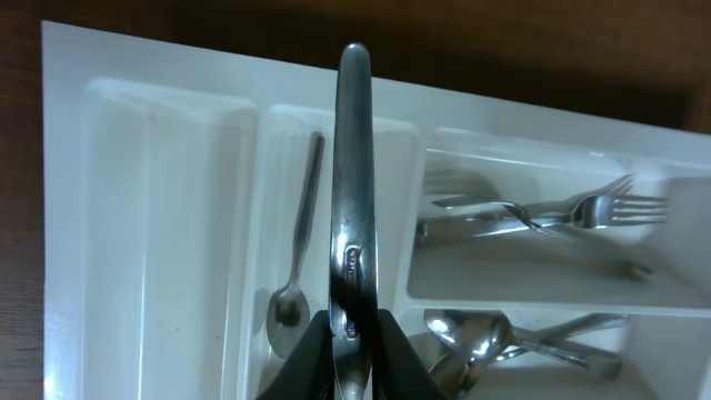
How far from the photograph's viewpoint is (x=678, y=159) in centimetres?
22.1

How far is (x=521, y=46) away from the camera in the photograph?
0.242 meters

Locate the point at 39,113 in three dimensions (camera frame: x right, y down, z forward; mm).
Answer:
(-176, -48, 198)

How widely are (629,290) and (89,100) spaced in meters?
0.349

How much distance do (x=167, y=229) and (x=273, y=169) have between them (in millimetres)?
75

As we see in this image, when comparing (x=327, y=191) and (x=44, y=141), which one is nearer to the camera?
(x=44, y=141)

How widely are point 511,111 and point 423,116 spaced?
5.0cm

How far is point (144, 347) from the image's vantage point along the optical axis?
0.228m

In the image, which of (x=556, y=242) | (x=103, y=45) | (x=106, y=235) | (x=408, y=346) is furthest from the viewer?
(x=556, y=242)

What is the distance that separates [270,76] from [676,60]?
0.975 feet

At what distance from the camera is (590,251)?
0.277 metres

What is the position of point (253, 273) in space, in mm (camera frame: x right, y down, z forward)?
(-67, 47, 233)

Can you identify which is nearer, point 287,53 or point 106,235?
point 106,235

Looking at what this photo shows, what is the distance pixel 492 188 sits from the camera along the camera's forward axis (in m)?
0.252

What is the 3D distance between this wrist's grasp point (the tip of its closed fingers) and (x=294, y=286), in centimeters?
15.1

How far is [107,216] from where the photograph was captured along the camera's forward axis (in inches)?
7.45

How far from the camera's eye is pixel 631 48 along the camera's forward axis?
0.257 meters

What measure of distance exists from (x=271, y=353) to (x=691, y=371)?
0.308m

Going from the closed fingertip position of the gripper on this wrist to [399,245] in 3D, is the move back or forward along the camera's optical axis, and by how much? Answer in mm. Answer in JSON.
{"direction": "forward", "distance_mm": 106}

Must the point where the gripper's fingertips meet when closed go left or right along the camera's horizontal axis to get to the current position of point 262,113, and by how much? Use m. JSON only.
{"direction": "left", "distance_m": 0.045}

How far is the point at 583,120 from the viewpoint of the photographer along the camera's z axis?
205 millimetres

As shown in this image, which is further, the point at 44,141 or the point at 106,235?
the point at 106,235

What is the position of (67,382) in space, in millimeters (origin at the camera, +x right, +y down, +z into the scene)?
(-145, 91, 179)

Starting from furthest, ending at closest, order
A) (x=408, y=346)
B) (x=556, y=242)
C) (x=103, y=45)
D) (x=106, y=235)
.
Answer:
(x=556, y=242)
(x=106, y=235)
(x=103, y=45)
(x=408, y=346)

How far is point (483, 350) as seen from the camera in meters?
0.265

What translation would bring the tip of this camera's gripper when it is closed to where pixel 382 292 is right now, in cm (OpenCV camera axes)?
(1.6, 1.9, 11.3)

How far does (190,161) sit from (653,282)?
34.2 cm
